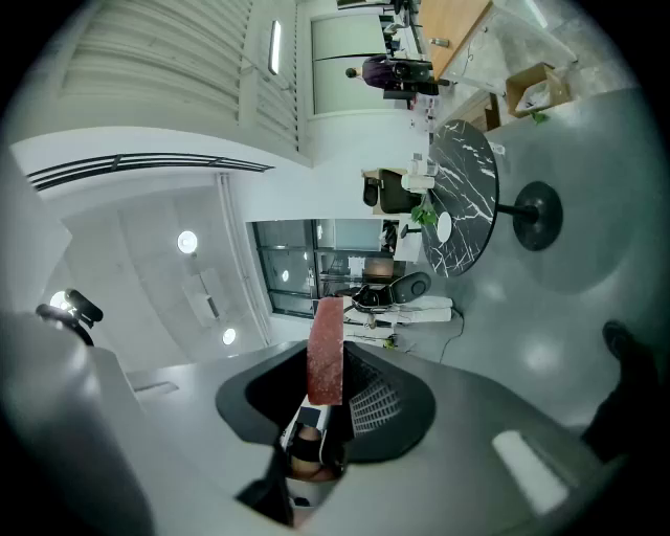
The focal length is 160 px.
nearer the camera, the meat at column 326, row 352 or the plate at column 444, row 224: the meat
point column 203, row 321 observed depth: 350 cm
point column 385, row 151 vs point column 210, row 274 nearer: point column 385, row 151
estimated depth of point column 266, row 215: 386 cm
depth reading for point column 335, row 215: 353 cm
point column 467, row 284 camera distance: 138 cm
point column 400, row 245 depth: 303 cm
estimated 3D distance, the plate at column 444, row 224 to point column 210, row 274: 496 cm
